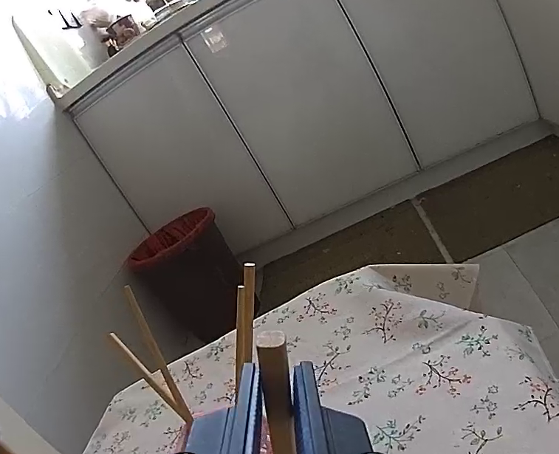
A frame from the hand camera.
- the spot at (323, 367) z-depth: 0.492 m
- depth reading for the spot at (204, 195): 1.294 m
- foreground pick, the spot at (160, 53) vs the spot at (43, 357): the spot at (43, 357)
